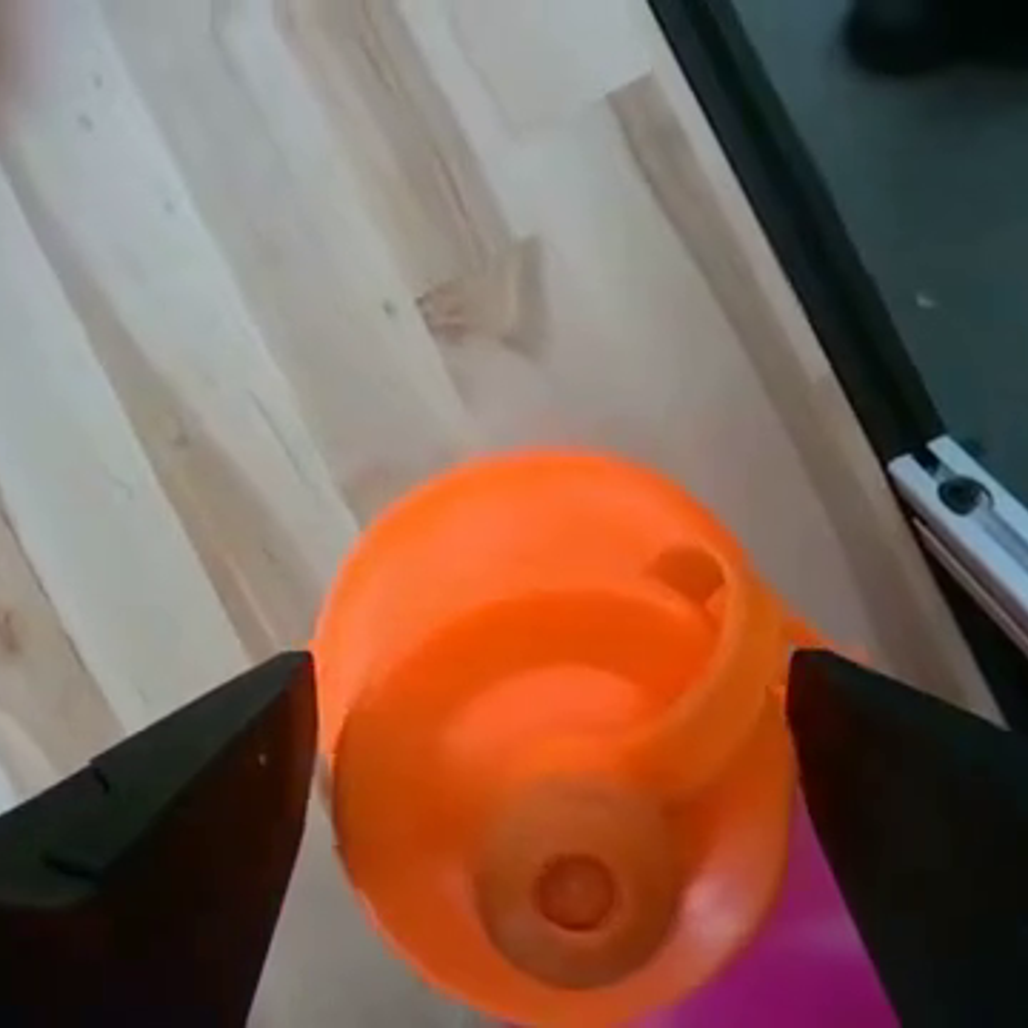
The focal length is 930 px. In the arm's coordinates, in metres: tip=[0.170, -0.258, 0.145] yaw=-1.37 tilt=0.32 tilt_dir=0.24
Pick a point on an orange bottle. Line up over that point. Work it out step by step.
Orange bottle: at (561, 638)
Where the gripper would land: (561, 683)
Gap right in the picture ≈ -0.001 m
Gap up in the picture ≈ 0.008 m
Picture right, in the arm's axes = (cos(yaw), sin(yaw)) = (cos(-1.37), sin(-1.37)) = (0.199, -0.980)
Picture up, in the arm's axes = (-sin(yaw), cos(yaw)) = (0.980, 0.199)
Move = gap right * picture right + gap up * picture up = -0.001 * (0.199, -0.980) + 0.008 * (0.980, 0.199) = (0.008, 0.003) m
Target = tip + move = (0.170, -0.258) + (0.008, 0.003) = (0.178, -0.255) m
Length of the move = sqrt(0.008^2 + 0.003^2) = 0.009 m
Lined up to begin with (within 0.02 m)? 0.009 < 0.02, so yes
